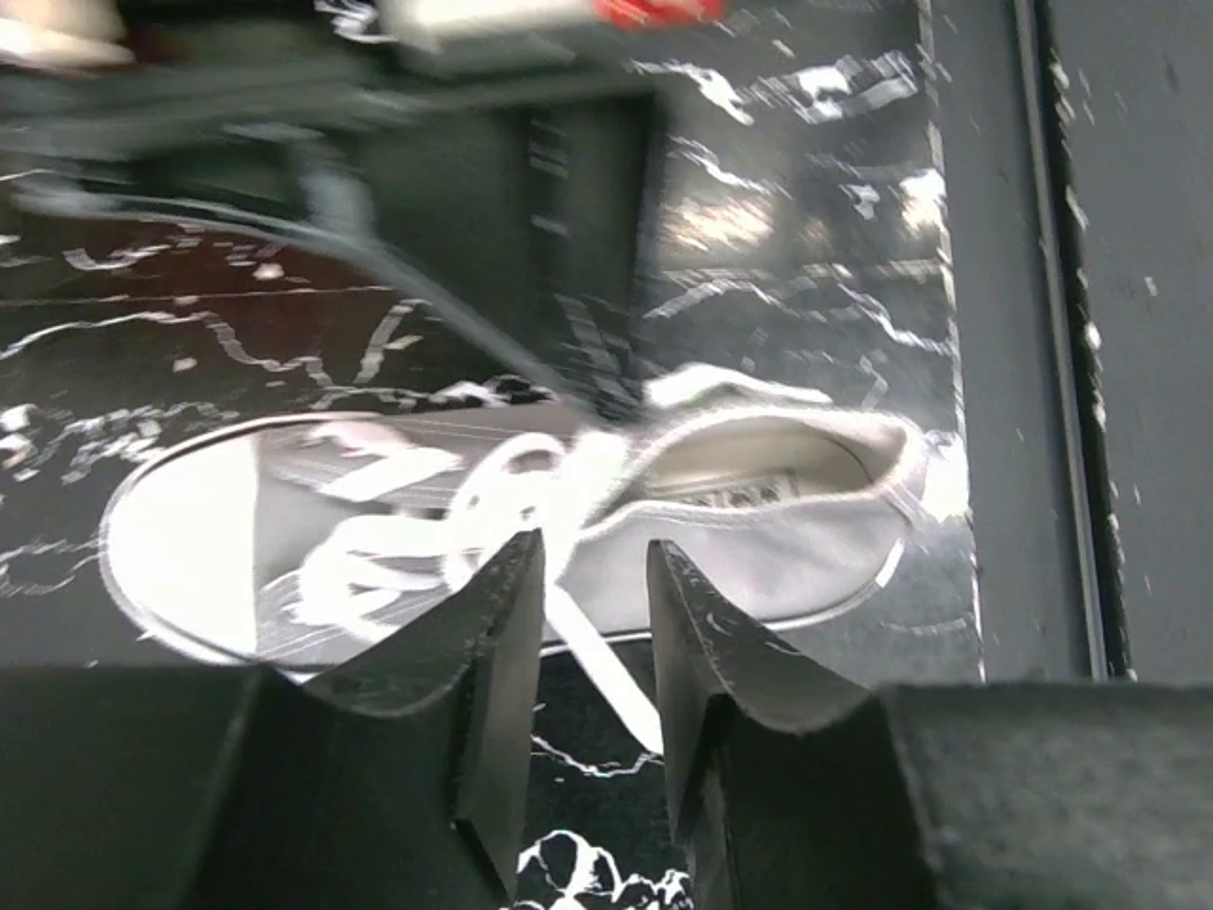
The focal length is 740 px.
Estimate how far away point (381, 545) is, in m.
0.211
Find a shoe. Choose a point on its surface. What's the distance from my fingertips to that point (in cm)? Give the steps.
Where the fingertips would meet: pixel (599, 558), depth ≈ 14.9 cm
Shoe: pixel (279, 541), depth ≈ 22.3 cm
Ahead = object depth - fingertip depth = 22.3 - 14.9 = 7.4 cm
Right of the fingertips ≈ -9.8 cm
Down from the fingertips ≈ 0.5 cm
Total distance = √(ahead² + right² + down²) = √(7.4² + (-9.8)² + 0.5²) = 12.3 cm
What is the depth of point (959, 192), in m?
0.268
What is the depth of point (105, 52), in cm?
9.6
